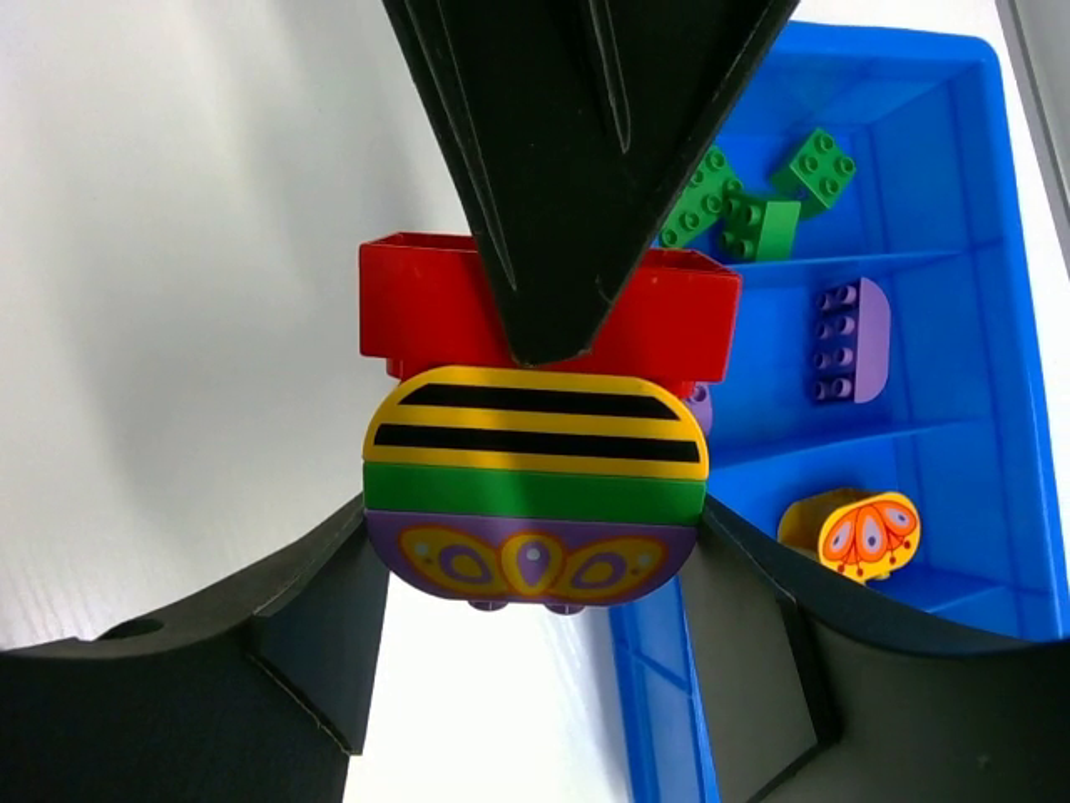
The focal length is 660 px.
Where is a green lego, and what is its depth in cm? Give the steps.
Pixel: (820, 171)
Edge pixels: (794, 154), (838, 198)
Size in pixels = sqrt((838 - 794)**2 + (198 - 154)**2) = 62 px
Physical size ~ 3.1 cm
Distance from the camera = focal length * physical size / size in pixels = 660 * 3.1 / 62 = 33.0 cm
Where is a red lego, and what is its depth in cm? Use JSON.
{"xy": [428, 317], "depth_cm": 11.1}
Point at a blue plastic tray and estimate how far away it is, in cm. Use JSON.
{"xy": [927, 225], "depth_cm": 32.6}
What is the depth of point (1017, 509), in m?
0.30
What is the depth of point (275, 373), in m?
0.27
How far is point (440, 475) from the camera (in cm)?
11.9
